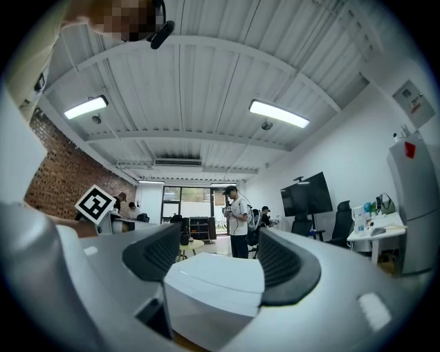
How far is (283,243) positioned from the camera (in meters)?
0.059

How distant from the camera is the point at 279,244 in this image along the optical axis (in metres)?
0.060

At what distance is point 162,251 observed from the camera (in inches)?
2.40

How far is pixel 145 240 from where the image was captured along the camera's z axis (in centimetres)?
4.8

